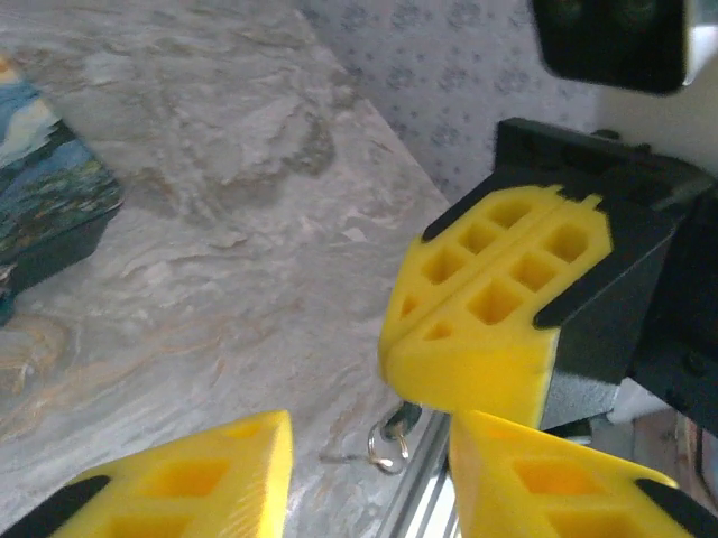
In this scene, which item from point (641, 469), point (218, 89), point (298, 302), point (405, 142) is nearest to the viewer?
point (641, 469)

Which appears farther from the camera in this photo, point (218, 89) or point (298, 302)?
point (218, 89)

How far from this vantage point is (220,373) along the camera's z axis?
1.150 ft

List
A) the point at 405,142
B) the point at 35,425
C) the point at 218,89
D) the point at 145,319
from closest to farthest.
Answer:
the point at 35,425
the point at 145,319
the point at 218,89
the point at 405,142

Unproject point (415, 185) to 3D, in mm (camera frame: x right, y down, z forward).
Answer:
(88, -125, 658)

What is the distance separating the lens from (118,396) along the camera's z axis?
0.978ft

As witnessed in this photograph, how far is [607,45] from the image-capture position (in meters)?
0.09

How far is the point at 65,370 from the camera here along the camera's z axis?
0.934 ft

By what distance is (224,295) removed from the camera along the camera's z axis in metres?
0.38

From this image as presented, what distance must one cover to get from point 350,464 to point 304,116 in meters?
0.41

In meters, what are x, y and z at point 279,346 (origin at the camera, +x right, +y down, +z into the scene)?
(-0.069, 0.070, 0.396)

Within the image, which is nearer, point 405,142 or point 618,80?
point 618,80

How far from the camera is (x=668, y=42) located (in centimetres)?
8.0

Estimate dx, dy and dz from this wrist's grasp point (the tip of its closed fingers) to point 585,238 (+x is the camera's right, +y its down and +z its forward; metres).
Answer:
(0.047, -0.041, 0.001)

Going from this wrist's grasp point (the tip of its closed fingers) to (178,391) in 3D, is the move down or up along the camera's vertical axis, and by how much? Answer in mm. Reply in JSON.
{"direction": "down", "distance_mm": 56}

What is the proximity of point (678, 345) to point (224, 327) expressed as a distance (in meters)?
0.33

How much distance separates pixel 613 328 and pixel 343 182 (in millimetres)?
480

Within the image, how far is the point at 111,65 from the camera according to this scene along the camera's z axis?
0.40 meters

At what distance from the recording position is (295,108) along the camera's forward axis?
0.55 meters

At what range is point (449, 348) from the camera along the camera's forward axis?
89 mm

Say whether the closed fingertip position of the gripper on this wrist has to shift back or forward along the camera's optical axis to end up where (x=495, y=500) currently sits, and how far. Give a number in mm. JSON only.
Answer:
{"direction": "back", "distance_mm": 30}

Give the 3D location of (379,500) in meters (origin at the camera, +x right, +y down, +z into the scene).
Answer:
(0.021, 0.210, 0.397)

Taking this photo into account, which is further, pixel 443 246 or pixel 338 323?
pixel 338 323

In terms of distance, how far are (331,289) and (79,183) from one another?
0.26m

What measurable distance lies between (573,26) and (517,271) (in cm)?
5.2

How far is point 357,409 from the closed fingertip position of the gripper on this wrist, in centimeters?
34.5
